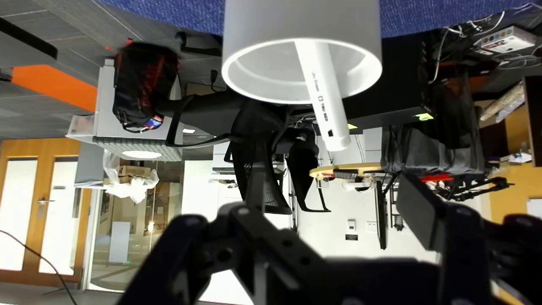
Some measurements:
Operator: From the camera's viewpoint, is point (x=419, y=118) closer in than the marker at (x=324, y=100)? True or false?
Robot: false
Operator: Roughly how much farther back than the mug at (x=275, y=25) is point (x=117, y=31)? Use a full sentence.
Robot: Point (x=117, y=31) sits deeper in the scene than the mug at (x=275, y=25), by 157cm.
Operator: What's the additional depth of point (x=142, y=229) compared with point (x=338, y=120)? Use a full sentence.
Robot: The extra depth of point (x=142, y=229) over point (x=338, y=120) is 469cm.
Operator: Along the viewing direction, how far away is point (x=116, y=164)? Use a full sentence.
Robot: The camera sees point (x=116, y=164) at a depth of 384cm.
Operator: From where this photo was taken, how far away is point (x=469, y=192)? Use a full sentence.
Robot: Looking through the camera, point (x=469, y=192) is about 197cm away.
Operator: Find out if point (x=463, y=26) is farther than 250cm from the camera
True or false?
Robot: false
